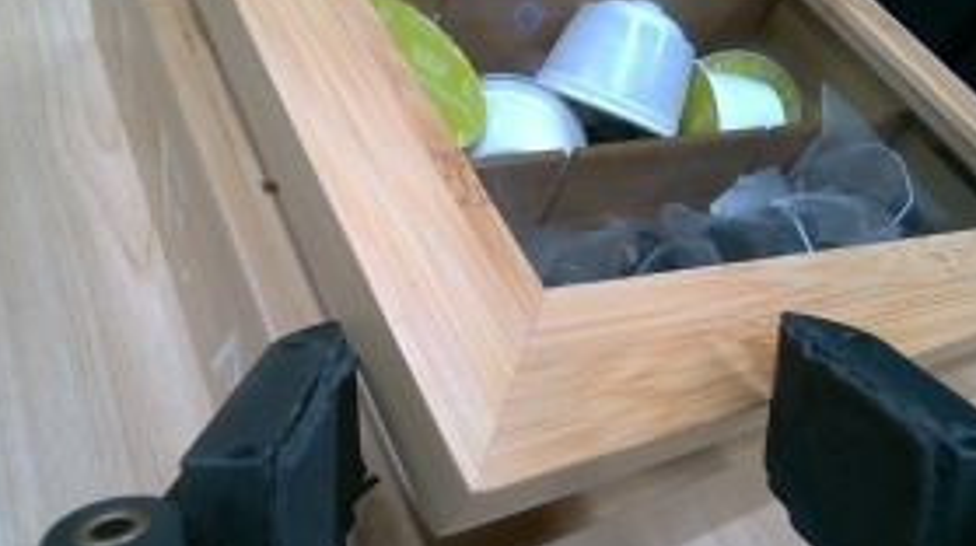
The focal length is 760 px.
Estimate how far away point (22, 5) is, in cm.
25.5
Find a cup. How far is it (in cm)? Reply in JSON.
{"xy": [620, 61], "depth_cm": 21.4}
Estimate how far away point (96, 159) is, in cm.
22.7
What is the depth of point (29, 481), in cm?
16.9
